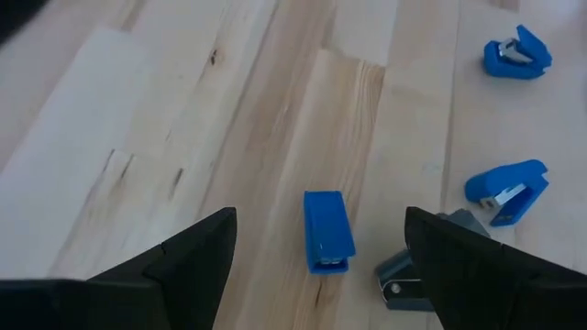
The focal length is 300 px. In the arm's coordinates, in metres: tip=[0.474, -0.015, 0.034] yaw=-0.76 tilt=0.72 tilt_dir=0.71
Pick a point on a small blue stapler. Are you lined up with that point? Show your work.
Small blue stapler: pixel (327, 232)
Where the gripper would land, going straight down: (314, 228)
Error right in the image ≈ 0.006 m
Error up in the image ≈ -0.002 m
Image right, in the arm's axes = (cos(yaw), sin(yaw)) = (cos(-0.76), sin(-0.76)) = (0.725, -0.689)
Image up, in the arm's axes = (-sin(yaw), cos(yaw)) = (0.689, 0.725)
Move = error right * image right + error up * image up = 0.006 * (0.725, -0.689) + (-0.002) * (0.689, 0.725) = (0.003, -0.006) m
Target = tip + move = (0.474, -0.015) + (0.003, -0.006) = (0.477, -0.021) m
Length of the move = sqrt(0.003^2 + (-0.006)^2) = 0.007 m
Lined up (within 0.02 m)? 0.007 < 0.02, so yes
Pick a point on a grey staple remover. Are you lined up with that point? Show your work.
Grey staple remover: pixel (403, 276)
Where the gripper would land, going straight down: (314, 228)
Error right in the image ≈ 0.041 m
Error up in the image ≈ -0.019 m
Image right, in the arm's axes = (cos(yaw), sin(yaw)) = (cos(-0.76), sin(-0.76)) = (0.725, -0.689)
Image up, in the arm's axes = (-sin(yaw), cos(yaw)) = (0.689, 0.725)
Move = error right * image right + error up * image up = 0.041 * (0.725, -0.689) + (-0.019) * (0.689, 0.725) = (0.017, -0.042) m
Target = tip + move = (0.474, -0.015) + (0.017, -0.042) = (0.491, -0.057) m
Length of the move = sqrt(0.017^2 + (-0.042)^2) = 0.045 m
Lined up (within 0.02 m)? 0.045 >= 0.02, so no
